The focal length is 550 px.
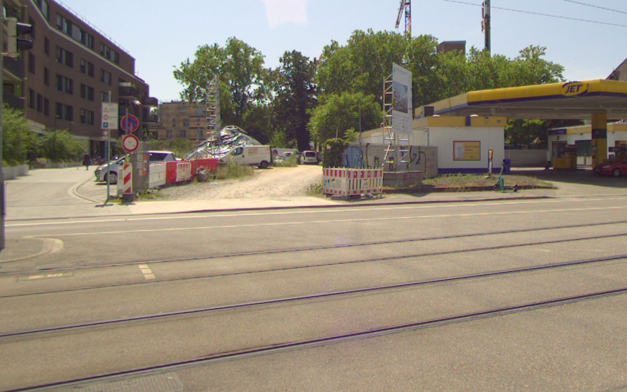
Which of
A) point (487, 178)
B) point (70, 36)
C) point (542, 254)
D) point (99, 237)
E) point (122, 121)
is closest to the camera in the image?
point (542, 254)

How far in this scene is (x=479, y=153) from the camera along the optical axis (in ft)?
117

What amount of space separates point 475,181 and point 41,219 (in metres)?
17.8

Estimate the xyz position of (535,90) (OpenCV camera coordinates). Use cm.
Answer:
(1359, -615, 3313)

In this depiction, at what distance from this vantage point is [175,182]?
87.3 feet

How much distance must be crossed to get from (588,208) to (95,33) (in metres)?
70.5

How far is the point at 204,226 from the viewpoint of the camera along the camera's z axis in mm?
11878

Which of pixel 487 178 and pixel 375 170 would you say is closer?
pixel 375 170

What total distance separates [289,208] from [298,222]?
404 cm

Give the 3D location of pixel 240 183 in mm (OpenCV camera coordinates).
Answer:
(-3325, -593, 25455)

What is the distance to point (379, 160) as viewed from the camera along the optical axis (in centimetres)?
2513

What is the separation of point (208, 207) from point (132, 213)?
2710mm

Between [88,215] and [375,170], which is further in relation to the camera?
[375,170]

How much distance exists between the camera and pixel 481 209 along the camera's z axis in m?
14.9

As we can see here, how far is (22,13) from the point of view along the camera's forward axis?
145 feet

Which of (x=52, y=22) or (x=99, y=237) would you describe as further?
(x=52, y=22)

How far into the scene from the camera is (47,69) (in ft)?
186

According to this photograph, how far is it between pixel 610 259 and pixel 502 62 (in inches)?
2987

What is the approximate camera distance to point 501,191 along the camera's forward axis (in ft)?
73.0

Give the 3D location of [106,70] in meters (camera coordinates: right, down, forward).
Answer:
(-29.17, -17.01, 77.75)

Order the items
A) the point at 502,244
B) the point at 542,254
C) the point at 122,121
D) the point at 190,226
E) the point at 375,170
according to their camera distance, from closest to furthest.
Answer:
the point at 542,254 < the point at 502,244 < the point at 190,226 < the point at 122,121 < the point at 375,170

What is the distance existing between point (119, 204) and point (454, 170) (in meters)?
19.6

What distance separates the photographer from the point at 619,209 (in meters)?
14.6
